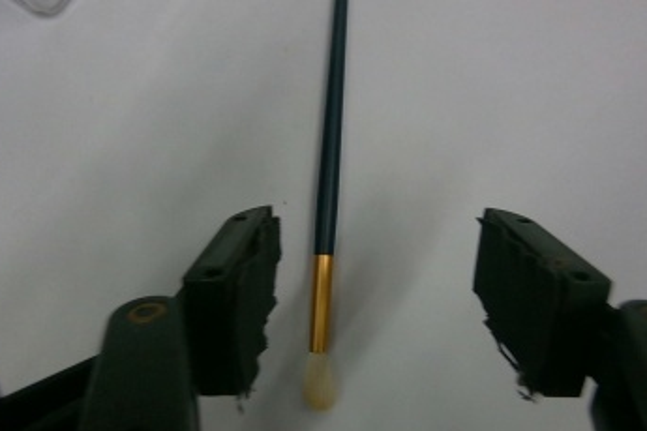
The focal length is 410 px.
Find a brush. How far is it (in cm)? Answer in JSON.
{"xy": [317, 381], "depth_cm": 15.2}
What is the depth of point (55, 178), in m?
0.155
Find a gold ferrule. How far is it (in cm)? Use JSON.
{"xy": [323, 259], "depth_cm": 15.1}
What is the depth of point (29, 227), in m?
0.153
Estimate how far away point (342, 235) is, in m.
0.158
